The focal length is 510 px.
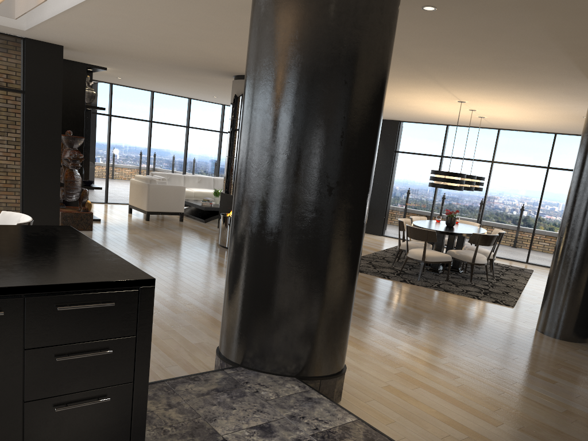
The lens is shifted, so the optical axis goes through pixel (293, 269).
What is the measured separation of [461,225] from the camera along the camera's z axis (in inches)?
366

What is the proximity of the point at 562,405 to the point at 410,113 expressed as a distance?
24.5 feet

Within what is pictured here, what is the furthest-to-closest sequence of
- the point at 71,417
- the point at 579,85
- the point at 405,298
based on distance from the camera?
the point at 405,298 > the point at 579,85 > the point at 71,417

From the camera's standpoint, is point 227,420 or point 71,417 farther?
point 227,420

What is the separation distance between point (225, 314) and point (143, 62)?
5.92 metres

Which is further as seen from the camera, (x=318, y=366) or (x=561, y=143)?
(x=561, y=143)

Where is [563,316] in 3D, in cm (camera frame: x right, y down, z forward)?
(296, 52, 557)

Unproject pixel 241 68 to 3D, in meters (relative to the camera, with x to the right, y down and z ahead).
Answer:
(-0.75, -2.85, 7.20)

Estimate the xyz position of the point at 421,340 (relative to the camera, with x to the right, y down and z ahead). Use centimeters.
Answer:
(125, 71, 500)

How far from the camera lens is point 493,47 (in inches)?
173

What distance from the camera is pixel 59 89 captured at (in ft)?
23.8

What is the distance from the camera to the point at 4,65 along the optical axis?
6874 mm

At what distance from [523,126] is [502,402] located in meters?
7.67

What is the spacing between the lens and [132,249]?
7.46 metres

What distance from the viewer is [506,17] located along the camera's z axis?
3.56 metres

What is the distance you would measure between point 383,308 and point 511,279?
12.7 feet

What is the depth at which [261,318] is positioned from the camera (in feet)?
10.6

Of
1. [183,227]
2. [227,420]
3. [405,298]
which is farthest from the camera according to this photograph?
[183,227]

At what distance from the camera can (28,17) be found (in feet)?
20.3

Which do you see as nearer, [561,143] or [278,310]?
[278,310]

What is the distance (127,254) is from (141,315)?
212 inches

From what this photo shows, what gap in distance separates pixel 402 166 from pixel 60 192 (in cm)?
746

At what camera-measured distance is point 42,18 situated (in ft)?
18.6
